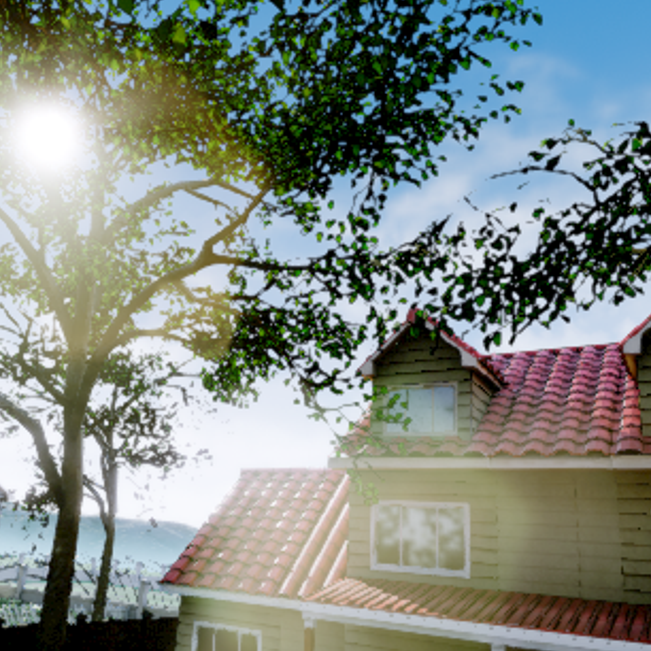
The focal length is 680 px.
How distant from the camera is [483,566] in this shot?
1299 centimetres

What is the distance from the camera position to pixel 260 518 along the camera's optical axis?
17878 millimetres

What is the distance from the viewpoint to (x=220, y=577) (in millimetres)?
16056

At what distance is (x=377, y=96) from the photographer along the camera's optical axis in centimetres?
772

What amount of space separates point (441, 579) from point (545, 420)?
3690mm

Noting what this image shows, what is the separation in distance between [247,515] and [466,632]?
327 inches

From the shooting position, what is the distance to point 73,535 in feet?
50.4

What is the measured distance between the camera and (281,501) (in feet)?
60.0

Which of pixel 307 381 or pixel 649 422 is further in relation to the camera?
pixel 307 381

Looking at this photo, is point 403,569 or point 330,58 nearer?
point 330,58

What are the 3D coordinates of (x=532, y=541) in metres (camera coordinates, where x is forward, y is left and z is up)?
(12.78, -3.67, -3.98)

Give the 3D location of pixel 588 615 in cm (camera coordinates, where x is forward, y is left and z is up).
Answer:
(1115, -405, -463)

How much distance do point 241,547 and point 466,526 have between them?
6.26m

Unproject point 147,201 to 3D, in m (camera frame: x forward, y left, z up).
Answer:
(18.62, 5.00, 3.39)

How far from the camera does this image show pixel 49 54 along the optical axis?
10.9 meters

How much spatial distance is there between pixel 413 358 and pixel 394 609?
5391 mm

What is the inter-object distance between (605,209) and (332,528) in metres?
10.4

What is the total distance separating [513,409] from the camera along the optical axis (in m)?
14.6

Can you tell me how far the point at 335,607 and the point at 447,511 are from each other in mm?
3124

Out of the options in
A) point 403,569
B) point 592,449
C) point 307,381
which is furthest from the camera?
point 307,381

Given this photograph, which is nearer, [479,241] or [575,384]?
[479,241]

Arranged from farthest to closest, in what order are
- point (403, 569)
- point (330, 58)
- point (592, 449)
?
point (403, 569), point (592, 449), point (330, 58)

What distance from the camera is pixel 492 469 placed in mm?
13177
